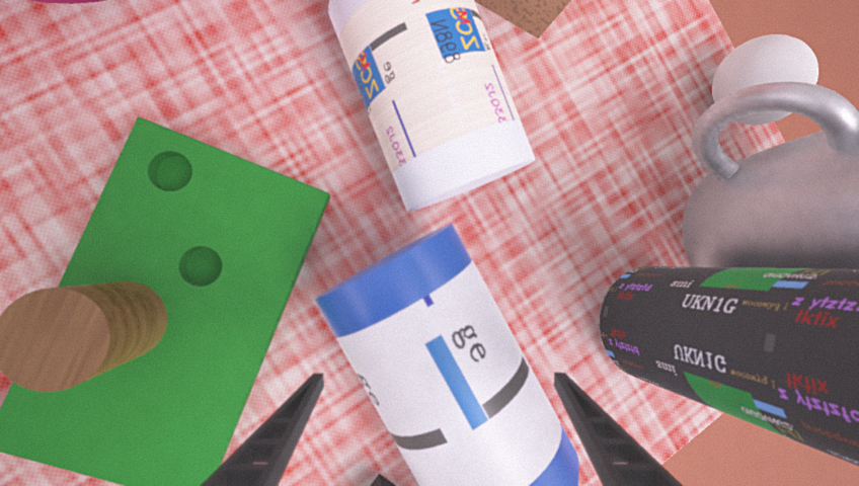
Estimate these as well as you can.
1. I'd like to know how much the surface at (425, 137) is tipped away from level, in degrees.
~36°
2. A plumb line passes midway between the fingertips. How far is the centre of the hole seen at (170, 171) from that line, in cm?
~11.8cm
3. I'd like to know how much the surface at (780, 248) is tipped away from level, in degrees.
~89°
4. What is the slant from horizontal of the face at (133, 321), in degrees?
~90°
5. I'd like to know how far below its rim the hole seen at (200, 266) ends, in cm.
~0.8cm
